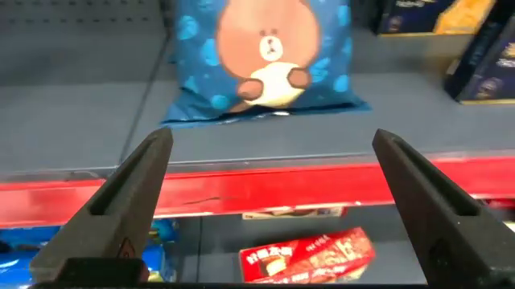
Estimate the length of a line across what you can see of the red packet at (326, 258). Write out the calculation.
Physical span ≈ 25.9 cm
Edges: (243, 275), (373, 249)
Apparent span = √((373 - 243)² + (275 - 249)²) = 133 px
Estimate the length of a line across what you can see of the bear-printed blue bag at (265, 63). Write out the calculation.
Physical span ≈ 16.9 cm
Edges: (176, 63), (349, 63)
Apparent span = 349 - 176 = 173 px
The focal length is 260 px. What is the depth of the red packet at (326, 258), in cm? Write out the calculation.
Depth = focal length · physical span / apparent span = 260 · 25.9 / 133 = 50.6 cm
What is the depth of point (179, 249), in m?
0.62
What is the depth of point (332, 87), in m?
0.27
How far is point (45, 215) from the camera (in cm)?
23.4
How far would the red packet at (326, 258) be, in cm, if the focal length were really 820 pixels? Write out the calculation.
Depth = focal length · physical span / apparent span = 820 · 25.9 / 133 = 159.7 cm
